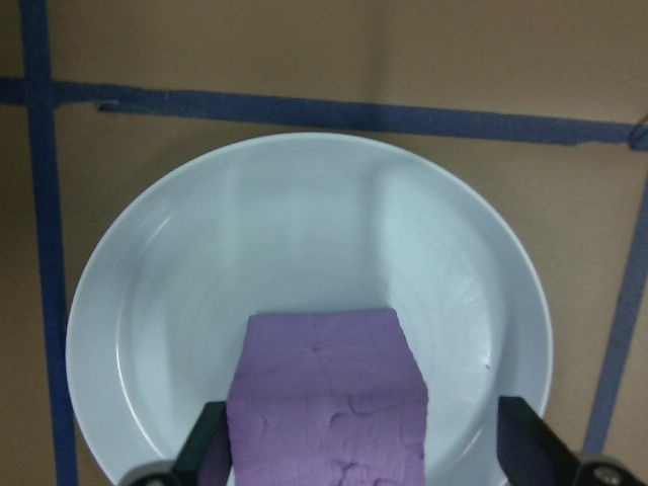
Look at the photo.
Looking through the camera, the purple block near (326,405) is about 6 inches away.
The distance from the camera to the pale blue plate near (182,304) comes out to 8 inches.
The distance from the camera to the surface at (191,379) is 8 inches.
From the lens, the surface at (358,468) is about 6 inches away.
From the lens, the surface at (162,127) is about 7 inches away.
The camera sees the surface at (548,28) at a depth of 7 inches.
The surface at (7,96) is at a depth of 7 inches.
